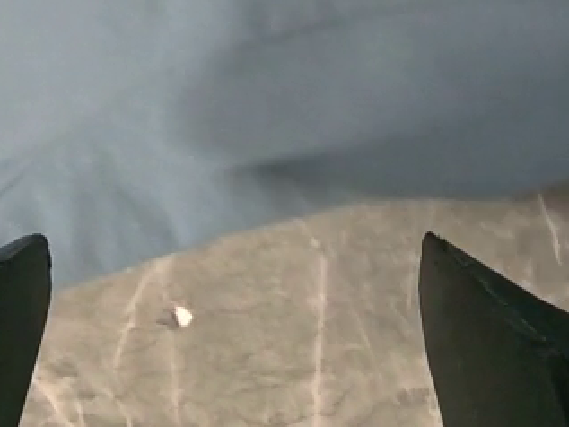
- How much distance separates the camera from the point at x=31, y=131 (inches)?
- 8.4 in
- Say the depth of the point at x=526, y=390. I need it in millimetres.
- 92 mm
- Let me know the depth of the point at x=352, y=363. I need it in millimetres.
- 206 mm
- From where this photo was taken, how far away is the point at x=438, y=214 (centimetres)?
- 17.4 cm
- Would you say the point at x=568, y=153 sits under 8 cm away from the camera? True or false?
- False
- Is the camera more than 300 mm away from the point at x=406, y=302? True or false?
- False
